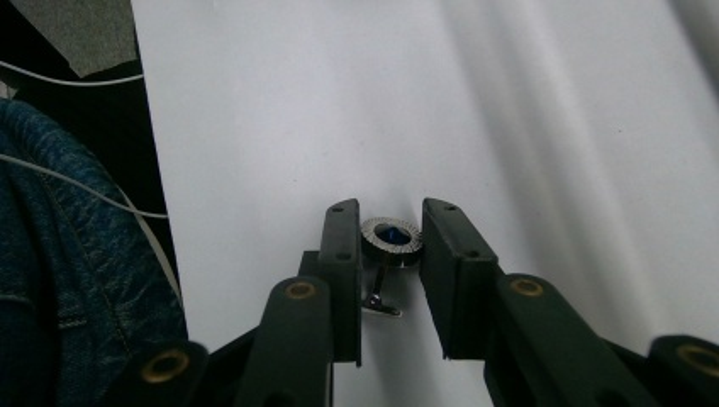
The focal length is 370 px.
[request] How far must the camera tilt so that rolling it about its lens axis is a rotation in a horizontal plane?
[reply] 10 degrees
